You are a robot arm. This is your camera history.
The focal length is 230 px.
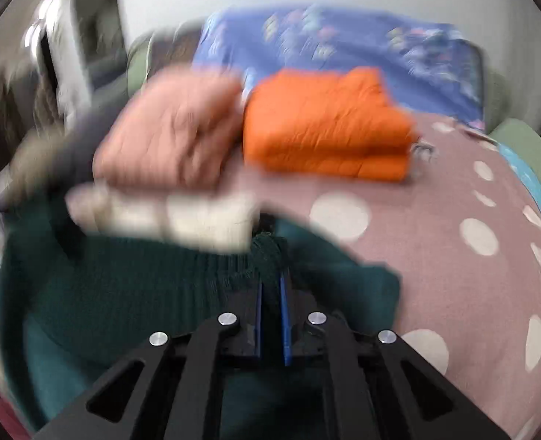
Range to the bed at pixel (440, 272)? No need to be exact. Around 20 centimetres.
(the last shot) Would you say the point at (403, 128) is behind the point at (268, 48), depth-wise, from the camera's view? No.
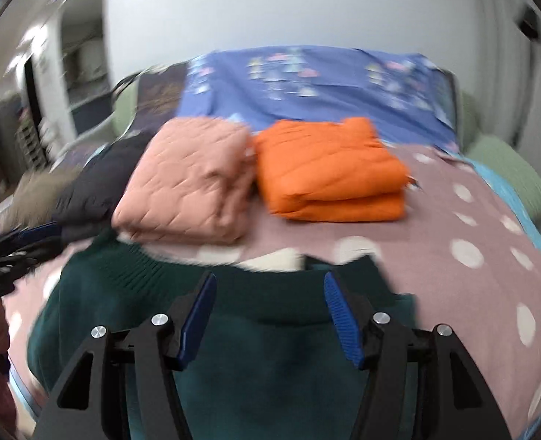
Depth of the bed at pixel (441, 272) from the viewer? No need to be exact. Around 26 centimetres.
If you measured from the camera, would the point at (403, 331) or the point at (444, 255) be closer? The point at (403, 331).
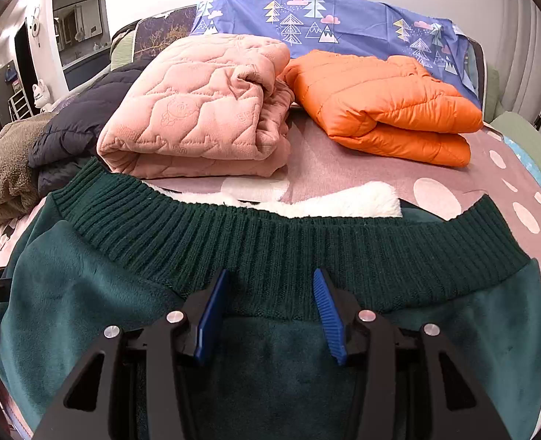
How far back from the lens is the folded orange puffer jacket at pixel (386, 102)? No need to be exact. Around 19 centimetres.
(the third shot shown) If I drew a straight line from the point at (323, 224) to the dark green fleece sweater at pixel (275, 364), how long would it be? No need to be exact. Around 8 centimetres.
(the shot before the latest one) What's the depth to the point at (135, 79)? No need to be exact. Around 117 centimetres.
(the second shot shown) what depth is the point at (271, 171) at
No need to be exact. Around 36 centimetres.
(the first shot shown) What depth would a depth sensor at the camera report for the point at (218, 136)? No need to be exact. Around 32 centimetres.
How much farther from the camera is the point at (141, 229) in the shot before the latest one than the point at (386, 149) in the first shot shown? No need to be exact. 5 centimetres.
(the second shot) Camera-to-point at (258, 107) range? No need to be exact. Around 102 centimetres.
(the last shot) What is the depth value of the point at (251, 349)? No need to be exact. Around 9 centimetres.
